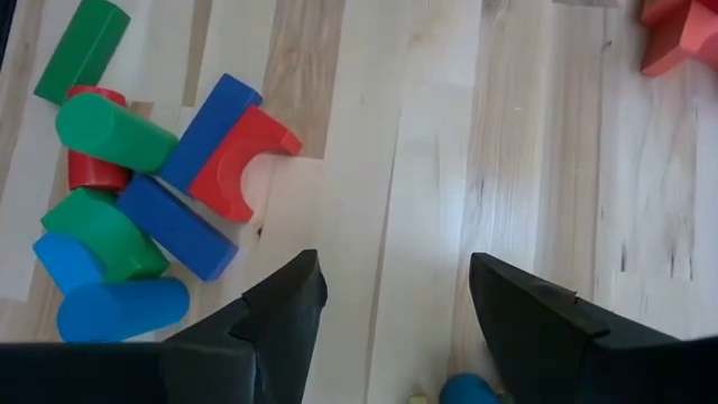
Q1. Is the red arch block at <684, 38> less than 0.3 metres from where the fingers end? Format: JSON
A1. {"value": true}

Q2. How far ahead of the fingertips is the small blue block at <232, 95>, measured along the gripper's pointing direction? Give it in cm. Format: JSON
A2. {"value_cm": 13.3}

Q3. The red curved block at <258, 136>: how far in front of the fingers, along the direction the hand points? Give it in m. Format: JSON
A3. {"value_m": 0.107}

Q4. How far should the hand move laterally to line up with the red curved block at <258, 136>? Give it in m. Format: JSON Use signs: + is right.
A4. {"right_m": -0.070}

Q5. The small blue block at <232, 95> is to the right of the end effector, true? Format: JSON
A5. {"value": false}

